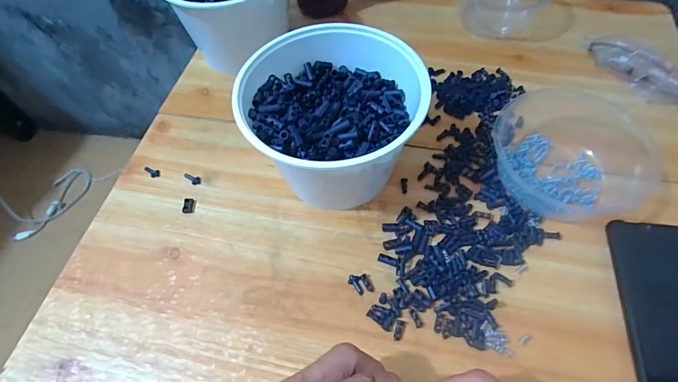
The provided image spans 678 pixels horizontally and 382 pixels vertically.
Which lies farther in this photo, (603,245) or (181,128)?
(181,128)

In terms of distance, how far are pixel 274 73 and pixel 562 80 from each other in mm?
361

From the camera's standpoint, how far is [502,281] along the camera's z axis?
34.5cm

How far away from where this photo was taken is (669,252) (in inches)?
13.54

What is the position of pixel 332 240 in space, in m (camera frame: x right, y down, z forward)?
(-0.006, 0.049, 0.376)

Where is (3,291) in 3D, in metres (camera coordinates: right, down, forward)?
(-0.822, 0.247, 0.928)

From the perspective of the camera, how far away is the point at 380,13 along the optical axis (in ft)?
1.877

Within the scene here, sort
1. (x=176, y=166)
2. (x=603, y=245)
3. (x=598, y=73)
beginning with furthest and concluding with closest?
1. (x=598, y=73)
2. (x=176, y=166)
3. (x=603, y=245)

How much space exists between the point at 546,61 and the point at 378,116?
0.299 meters

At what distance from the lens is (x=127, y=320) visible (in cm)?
35.3

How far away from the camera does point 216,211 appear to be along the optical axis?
1.321 feet

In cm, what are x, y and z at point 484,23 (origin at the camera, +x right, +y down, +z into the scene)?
(20.8, -23.9, 54.0)

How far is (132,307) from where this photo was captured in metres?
0.359

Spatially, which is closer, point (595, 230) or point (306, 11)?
point (595, 230)

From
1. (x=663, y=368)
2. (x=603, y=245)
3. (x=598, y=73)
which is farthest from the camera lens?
(x=598, y=73)

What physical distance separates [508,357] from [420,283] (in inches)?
3.55

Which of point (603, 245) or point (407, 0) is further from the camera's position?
point (407, 0)

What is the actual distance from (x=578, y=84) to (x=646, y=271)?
0.805 feet

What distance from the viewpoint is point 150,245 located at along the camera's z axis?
0.383 metres

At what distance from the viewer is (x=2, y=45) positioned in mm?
878

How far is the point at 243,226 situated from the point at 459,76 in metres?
0.326

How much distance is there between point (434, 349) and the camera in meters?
0.319

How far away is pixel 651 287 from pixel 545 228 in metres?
0.095
